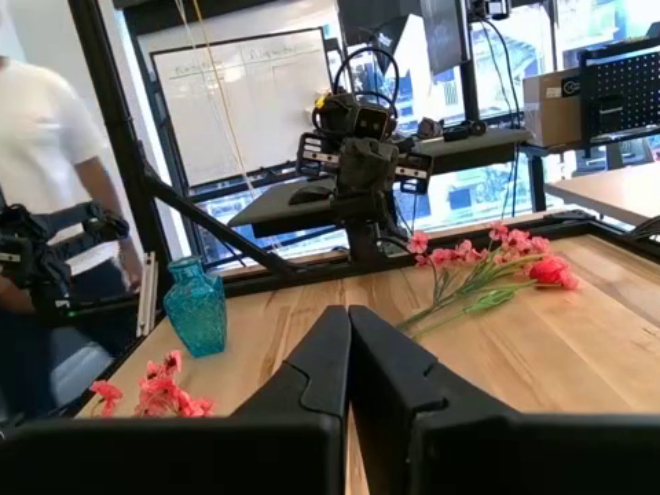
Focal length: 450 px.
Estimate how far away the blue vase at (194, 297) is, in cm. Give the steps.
True size ≈ 13.2 cm
Opposite edges: (194, 256), (194, 356)
Apparent size = 356 − 256 = 100 px
Distance = focal length × true size ÷ apparent size = 450 × 13.2 ÷ 100 = 59.4 cm
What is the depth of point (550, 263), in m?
0.574
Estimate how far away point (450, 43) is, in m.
1.122
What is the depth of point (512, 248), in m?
0.648
